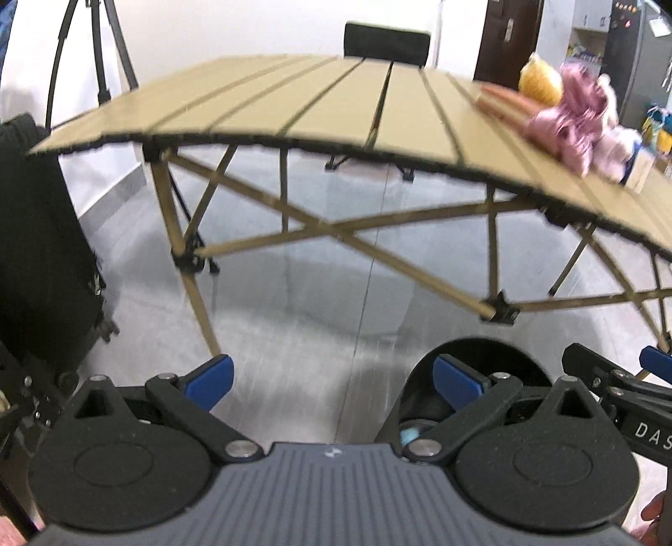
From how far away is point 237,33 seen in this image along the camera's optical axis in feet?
4.64

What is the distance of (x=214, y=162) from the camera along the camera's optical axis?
48.28 inches

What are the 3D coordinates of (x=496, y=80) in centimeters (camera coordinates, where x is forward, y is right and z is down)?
(297.3, 204.5, -254.7)

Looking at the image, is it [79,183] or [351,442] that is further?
[79,183]

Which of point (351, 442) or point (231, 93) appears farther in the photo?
point (351, 442)

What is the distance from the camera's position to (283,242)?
33.1cm

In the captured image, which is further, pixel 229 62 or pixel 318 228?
pixel 229 62

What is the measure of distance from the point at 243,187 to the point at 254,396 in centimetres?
42.8

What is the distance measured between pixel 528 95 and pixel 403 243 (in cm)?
63.1

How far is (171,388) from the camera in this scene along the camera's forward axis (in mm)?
84

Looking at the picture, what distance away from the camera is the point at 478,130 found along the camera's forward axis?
0.781ft

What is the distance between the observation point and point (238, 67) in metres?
0.43

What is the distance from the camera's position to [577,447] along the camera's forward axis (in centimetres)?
4.8

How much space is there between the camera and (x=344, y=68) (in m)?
0.43

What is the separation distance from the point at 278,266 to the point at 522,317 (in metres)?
0.67

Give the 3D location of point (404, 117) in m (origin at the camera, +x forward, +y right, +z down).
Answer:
(0.233, 0.058, -0.137)

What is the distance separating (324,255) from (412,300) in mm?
267

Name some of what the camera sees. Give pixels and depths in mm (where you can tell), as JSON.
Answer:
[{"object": "tan folding slat table", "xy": [261, 114], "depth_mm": 218}, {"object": "black suitcase", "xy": [38, 235]}]
